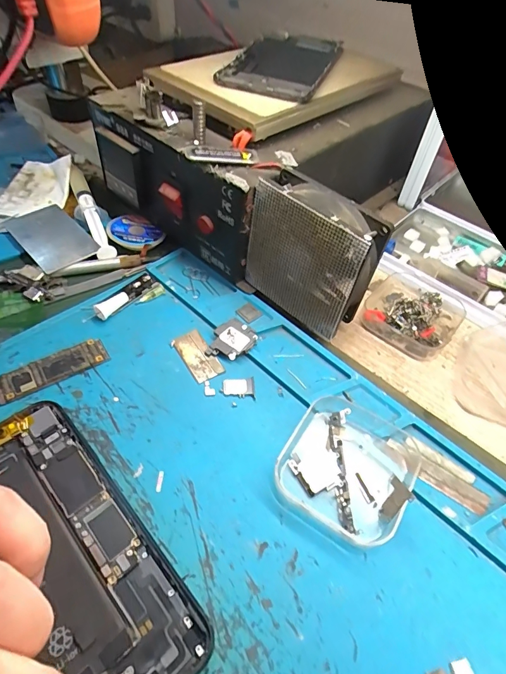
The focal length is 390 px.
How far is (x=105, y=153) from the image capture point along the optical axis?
11.74 inches

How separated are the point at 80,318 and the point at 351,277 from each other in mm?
177

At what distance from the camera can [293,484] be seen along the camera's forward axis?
0.673ft

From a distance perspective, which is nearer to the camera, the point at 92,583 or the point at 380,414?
the point at 92,583

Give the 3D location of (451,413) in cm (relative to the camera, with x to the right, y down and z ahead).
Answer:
(12.5, 4.8, 24.7)

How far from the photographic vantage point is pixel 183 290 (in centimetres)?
29.0

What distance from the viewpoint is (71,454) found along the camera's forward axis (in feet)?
0.659

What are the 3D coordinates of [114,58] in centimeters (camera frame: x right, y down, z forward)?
(-17.4, -35.0, 49.6)

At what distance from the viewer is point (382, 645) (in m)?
0.166

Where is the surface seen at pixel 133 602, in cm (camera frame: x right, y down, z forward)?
(-5.1, 11.3, 16.8)

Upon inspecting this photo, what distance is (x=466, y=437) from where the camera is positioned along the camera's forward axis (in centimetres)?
23.8

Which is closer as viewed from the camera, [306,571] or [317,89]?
[306,571]

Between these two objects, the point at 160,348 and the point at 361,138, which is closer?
the point at 160,348

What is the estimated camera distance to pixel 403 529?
19.4cm

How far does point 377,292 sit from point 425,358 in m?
0.064

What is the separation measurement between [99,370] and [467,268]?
0.296 metres

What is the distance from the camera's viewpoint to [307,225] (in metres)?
0.221

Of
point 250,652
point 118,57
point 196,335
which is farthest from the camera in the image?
point 118,57

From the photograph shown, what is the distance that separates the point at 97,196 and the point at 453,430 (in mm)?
335

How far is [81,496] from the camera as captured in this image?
0.189 meters

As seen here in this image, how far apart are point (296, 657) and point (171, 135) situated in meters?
0.292

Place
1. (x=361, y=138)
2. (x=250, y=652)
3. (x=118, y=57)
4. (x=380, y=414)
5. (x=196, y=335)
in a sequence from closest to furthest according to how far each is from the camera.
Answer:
(x=250, y=652) < (x=380, y=414) < (x=196, y=335) < (x=361, y=138) < (x=118, y=57)

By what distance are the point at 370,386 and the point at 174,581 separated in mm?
149
